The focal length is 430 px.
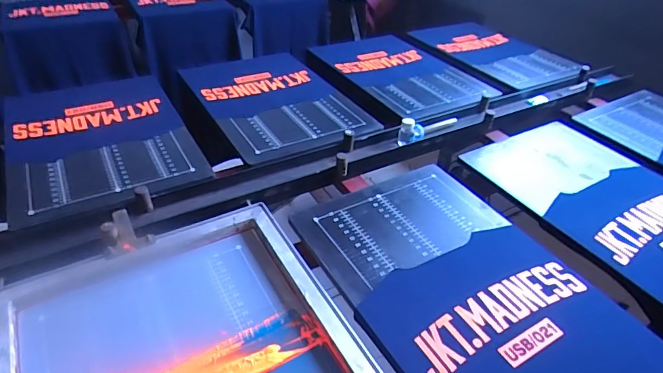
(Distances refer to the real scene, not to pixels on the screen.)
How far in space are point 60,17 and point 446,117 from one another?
1474 millimetres

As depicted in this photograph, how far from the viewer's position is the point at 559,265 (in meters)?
0.779

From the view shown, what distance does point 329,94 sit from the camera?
1271mm

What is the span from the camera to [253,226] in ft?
2.675

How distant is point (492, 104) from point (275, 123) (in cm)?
60.5

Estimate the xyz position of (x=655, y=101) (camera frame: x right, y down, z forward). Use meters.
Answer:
(0.969, -0.256, 1.282)

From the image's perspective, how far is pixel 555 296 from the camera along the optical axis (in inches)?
28.83

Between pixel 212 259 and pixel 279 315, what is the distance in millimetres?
165

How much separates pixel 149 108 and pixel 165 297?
643mm

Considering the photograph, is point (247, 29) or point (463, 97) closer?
point (463, 97)

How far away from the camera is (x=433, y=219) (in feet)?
2.867

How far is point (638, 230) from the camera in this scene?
2.847ft

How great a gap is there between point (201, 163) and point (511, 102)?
0.868m

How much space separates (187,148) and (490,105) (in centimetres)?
81.6

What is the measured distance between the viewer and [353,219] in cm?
86.2

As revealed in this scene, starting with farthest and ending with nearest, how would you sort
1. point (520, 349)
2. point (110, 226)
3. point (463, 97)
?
1. point (463, 97)
2. point (110, 226)
3. point (520, 349)

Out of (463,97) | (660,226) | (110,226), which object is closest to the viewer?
(110,226)

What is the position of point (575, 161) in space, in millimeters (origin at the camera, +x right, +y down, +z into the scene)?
(590, -60, 1038)

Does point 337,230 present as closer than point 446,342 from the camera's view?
No

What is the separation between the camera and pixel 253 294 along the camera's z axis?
28.11 inches

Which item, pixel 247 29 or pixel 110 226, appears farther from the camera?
pixel 247 29

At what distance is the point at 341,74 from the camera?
1391mm

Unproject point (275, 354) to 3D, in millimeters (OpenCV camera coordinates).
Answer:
(-82, 246, 628)
